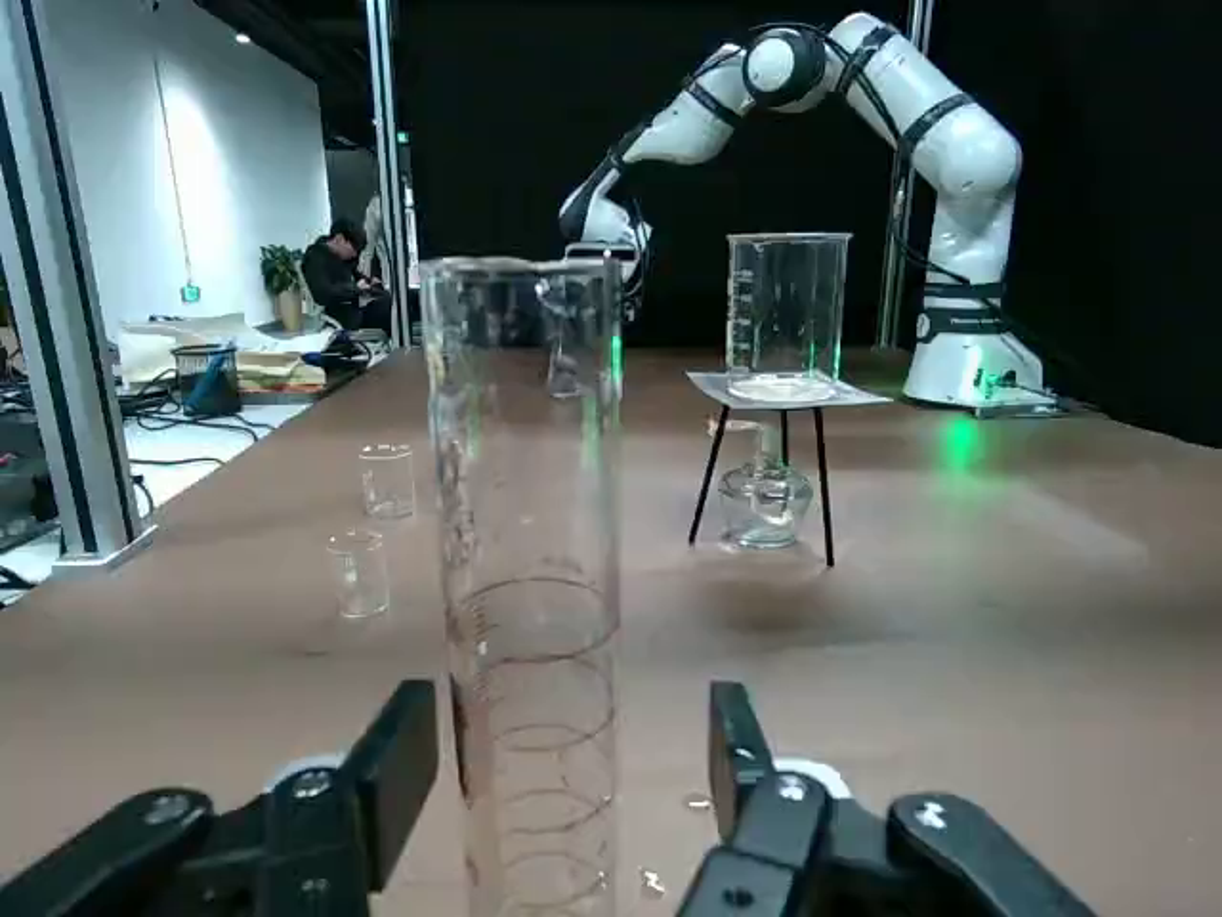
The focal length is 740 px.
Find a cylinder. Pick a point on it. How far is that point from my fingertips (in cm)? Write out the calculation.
Where the fingertips would meet: pixel (575, 709), depth ≈ 15.6 cm
Cylinder: pixel (524, 440), depth ≈ 12.0 cm
Ahead = object depth - fingertip depth = 12.0 - 15.6 = -3.6 cm
Right of the fingertips ≈ -0.6 cm
Down from the fingertips ≈ -5.5 cm
Distance = √(ahead² + right² + down²) = √((-3.6)² + (-0.6)² + (-5.5)²) = 6.6 cm
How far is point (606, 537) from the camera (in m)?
0.128
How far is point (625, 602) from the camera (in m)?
0.517
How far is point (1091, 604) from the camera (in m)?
0.513
